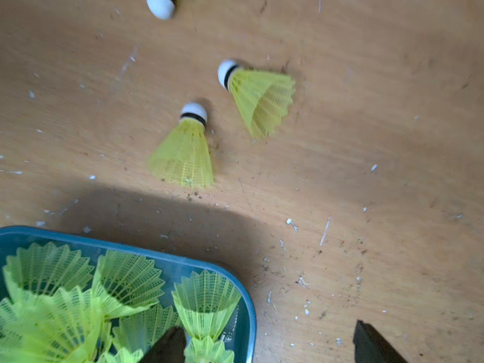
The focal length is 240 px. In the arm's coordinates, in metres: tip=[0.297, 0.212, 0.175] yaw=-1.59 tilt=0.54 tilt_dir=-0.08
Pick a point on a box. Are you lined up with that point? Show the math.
Box: pixel (30, 230)
Where the gripper would land: (255, 267)
Gap right in the image ≈ -0.186 m
Gap up in the image ≈ 0.037 m
Image right, in the arm's axes = (cos(yaw), sin(yaw)) = (cos(-1.59), sin(-1.59)) = (-0.019, -1.000)
Image up, in the arm's axes = (-sin(yaw), cos(yaw)) = (1.000, -0.019)
Move = gap right × image right + gap up × image up = -0.186 × (-0.019, -1.000) + 0.037 × (1.000, -0.019) = (0.041, 0.185) m
Target = tip + move = (0.297, 0.212) + (0.041, 0.185) = (0.338, 0.397) m
Length of the move = √(0.041² + 0.185²) = 0.189 m
Lined up (within 0.02 m)? 0.189 ≥ 0.02, so no
